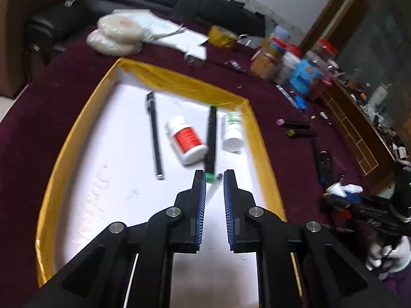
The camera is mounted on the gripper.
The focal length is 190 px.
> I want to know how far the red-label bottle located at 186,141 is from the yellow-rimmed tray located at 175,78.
roughly 11.7 cm
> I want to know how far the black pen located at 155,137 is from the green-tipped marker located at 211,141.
roughly 7.7 cm
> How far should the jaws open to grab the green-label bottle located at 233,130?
roughly 2.7 cm
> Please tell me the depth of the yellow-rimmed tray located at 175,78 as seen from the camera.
roughly 28.1 cm
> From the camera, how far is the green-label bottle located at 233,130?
roughly 26.7 cm
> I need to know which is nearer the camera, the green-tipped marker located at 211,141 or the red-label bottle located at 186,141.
the red-label bottle
